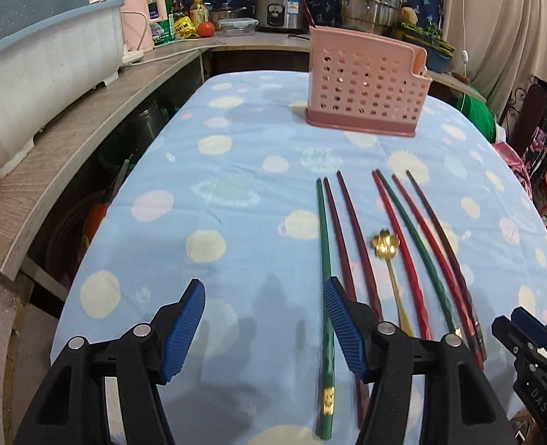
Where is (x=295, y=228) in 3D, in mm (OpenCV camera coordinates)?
(20, 5, 218)

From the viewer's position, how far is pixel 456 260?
0.191 m

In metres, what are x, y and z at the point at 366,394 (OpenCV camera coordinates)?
(0.066, 0.119, 0.128)

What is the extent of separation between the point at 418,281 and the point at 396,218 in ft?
0.226

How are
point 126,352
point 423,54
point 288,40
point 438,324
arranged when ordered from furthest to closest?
1. point 288,40
2. point 423,54
3. point 438,324
4. point 126,352

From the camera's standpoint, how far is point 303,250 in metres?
0.204

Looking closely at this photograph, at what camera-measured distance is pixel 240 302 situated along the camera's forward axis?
0.174 metres

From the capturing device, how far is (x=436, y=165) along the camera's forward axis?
286 mm

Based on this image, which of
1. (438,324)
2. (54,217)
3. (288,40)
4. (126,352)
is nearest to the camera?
(126,352)

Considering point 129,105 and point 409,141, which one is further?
point 409,141

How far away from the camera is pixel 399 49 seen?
0.732 ft

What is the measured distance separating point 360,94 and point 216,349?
0.340 metres

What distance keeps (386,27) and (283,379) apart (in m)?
1.142

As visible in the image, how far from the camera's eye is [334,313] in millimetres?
104

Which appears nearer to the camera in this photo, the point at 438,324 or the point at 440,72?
the point at 438,324

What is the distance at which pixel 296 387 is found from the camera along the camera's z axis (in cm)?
13.6

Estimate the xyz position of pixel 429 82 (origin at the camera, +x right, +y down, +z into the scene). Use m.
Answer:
(0.232, -0.203, 0.257)

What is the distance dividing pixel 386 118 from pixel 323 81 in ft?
0.364

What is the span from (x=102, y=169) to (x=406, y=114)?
731 mm

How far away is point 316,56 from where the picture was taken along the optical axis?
0.257 metres

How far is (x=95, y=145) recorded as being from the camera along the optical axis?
0.727ft

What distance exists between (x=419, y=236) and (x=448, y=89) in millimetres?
955

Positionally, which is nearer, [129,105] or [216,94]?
[129,105]
